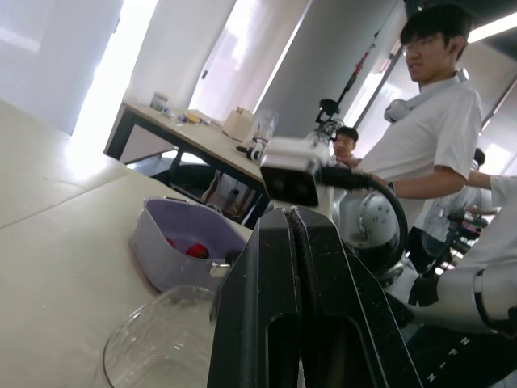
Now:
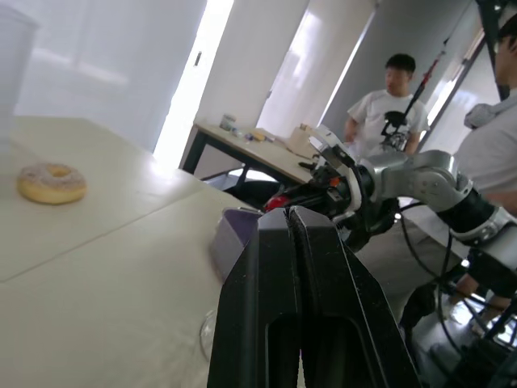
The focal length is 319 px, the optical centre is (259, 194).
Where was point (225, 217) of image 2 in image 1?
[147, 208]
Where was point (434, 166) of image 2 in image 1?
moved
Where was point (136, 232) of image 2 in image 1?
[40, 226]
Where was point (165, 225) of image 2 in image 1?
[78, 217]
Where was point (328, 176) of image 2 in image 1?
moved
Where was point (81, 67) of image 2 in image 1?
out of view
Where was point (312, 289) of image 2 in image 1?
on the gripper
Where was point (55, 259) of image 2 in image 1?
out of view
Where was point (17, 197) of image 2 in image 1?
out of view
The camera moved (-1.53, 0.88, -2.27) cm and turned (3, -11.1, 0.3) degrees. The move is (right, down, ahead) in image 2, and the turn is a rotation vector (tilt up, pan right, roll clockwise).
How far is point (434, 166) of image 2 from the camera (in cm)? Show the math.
Match in image 1: it moved, so can't triangulate
Estimated depth ≈ 36.6 cm
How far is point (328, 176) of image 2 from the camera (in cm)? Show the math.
Match in image 1: it moved, so can't triangulate
Estimated depth ≈ 39.3 cm
